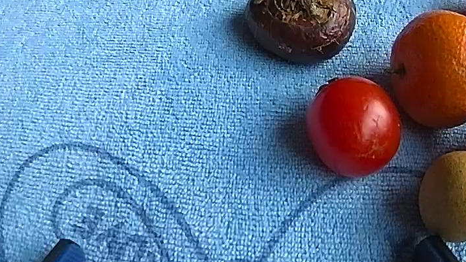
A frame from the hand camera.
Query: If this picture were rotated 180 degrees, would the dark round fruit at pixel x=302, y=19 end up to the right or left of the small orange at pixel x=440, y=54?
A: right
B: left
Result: A
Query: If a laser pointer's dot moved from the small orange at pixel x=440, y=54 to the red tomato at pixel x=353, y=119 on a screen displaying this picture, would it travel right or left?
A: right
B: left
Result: B
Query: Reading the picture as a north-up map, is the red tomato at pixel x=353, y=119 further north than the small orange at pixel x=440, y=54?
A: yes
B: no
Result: B
